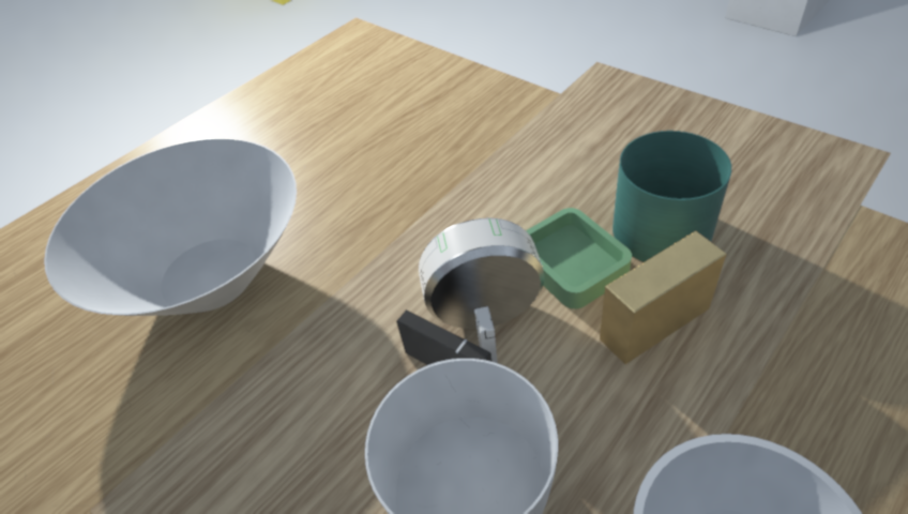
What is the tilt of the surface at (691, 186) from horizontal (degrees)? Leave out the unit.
90
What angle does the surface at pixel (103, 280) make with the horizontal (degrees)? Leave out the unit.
52
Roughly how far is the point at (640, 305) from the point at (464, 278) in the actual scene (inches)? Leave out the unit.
4
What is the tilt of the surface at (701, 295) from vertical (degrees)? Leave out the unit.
0
